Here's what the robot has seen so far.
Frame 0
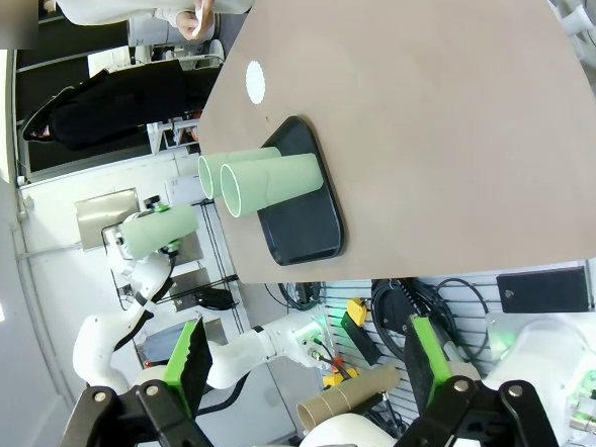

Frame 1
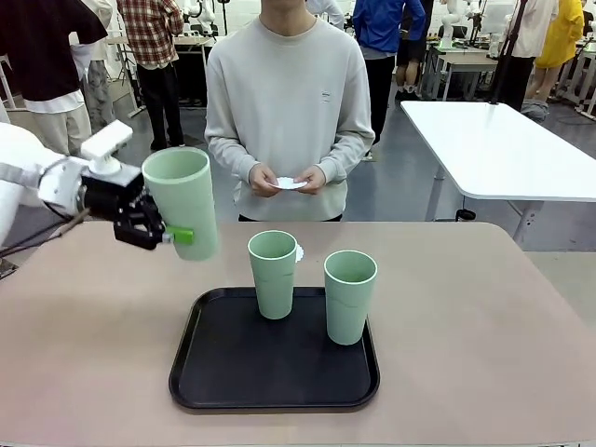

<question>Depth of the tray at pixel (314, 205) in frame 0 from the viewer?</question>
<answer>~26 inches</answer>
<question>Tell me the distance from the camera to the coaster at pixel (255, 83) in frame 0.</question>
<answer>~30 inches</answer>
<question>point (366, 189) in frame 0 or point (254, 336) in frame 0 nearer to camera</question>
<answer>point (366, 189) in frame 0</answer>
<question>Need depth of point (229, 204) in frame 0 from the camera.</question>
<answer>~24 inches</answer>
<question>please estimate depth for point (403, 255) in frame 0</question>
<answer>~19 inches</answer>
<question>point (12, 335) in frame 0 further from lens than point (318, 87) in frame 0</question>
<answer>yes</answer>
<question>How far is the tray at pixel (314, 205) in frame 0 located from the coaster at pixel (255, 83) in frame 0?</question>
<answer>~12 inches</answer>
